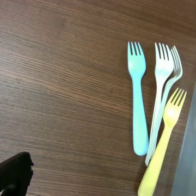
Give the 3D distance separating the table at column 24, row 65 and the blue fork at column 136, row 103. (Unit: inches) The distance is about 6.1 in.
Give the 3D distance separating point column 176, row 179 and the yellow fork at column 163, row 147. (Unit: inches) The distance is about 2.1 in.
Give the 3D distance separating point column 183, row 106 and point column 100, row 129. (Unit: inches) The distance is about 5.1 in.
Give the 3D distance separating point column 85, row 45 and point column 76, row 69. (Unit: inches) The distance is about 1.4 in.
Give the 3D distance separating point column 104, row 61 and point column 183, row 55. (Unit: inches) The distance is about 4.9 in.
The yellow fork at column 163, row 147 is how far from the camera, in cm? Around 23.7 cm.
